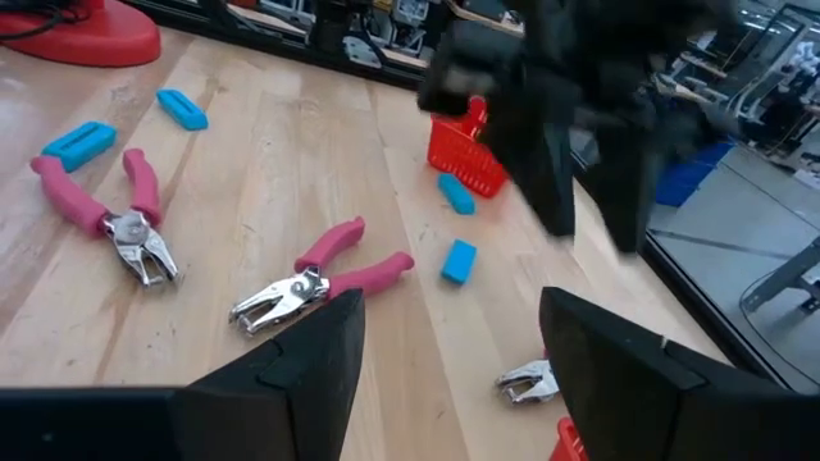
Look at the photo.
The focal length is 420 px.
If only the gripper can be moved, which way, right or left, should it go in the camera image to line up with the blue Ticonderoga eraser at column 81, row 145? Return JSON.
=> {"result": "left"}
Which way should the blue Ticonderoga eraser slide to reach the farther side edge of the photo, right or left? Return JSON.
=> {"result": "right"}
